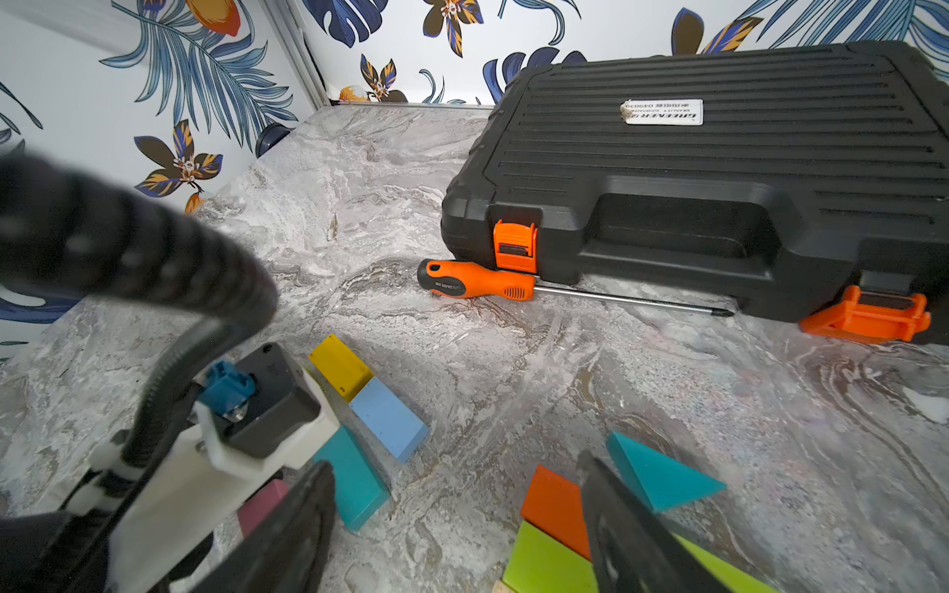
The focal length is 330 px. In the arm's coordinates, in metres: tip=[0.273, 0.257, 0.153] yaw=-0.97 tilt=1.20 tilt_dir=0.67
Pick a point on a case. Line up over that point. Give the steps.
Case: pixel (718, 169)
Spot straight below the gripper: (505, 546)
Gap right in the picture ≈ 0.182 m
Gap up in the picture ≈ 0.200 m
Picture right, in the arm's axes = (cos(yaw), sin(yaw)) = (cos(-0.97), sin(-0.97)) = (0.565, -0.825)
Picture up, in the arm's axes = (-sin(yaw), cos(yaw)) = (0.825, 0.565)
Move = gap right × picture right + gap up × picture up = 0.182 × (0.565, -0.825) + 0.200 × (0.825, 0.565) = (0.268, -0.037) m
Goal = tip + move = (0.273, 0.257) + (0.268, -0.037) = (0.541, 0.220) m
Length of the move = √(0.268² + (-0.037)²) = 0.271 m
Lined up to begin with (within 0.02 m)? 0.271 ≥ 0.02, so no
